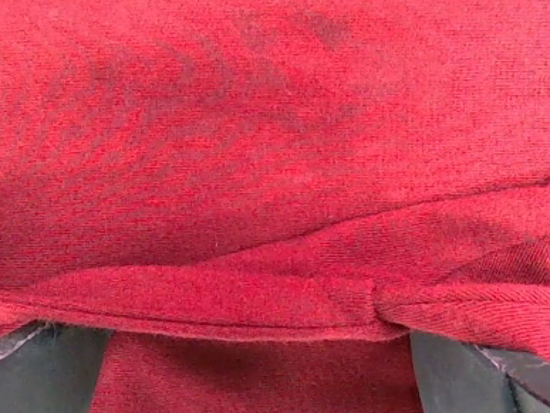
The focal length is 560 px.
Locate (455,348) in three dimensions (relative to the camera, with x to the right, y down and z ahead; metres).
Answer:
(0.036, 0.029, 0.110)

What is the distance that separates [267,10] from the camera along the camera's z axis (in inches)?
4.91

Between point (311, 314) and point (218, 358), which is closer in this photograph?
point (311, 314)

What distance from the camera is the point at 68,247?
0.135m

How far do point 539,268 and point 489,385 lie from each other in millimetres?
52

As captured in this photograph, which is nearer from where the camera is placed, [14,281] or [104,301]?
[104,301]

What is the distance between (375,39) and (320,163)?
0.030m

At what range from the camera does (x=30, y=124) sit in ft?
0.421

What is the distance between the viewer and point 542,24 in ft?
0.412

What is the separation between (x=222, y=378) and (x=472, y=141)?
0.085 metres

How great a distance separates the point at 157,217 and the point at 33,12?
0.052 m

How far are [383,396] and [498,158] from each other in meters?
0.067

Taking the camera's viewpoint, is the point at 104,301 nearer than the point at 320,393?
Yes

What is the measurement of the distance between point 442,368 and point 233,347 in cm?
5.3

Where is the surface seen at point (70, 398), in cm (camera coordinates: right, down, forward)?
(-4.6, 4.3, 12.3)

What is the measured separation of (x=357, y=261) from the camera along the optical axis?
5.22 inches

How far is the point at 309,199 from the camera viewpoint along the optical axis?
133 millimetres

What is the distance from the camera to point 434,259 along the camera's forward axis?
13.2 cm

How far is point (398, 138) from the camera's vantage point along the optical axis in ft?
0.428

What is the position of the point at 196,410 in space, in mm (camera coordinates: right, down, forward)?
(-20, 54, 142)

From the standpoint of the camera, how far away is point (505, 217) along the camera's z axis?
0.425 feet
